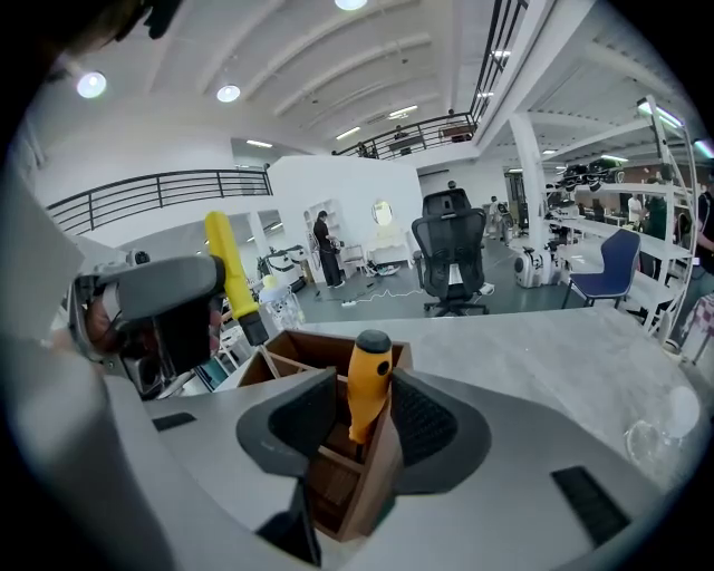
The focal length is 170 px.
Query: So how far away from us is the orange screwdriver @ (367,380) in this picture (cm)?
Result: 9.8 centimeters
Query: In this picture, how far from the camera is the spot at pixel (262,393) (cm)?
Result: 6.5 centimeters
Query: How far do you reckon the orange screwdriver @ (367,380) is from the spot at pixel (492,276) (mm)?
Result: 2947 millimeters
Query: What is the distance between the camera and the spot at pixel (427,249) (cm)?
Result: 122.3 centimeters
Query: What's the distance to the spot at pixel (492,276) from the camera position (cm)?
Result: 221.3 centimeters
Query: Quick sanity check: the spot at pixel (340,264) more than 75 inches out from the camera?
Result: yes
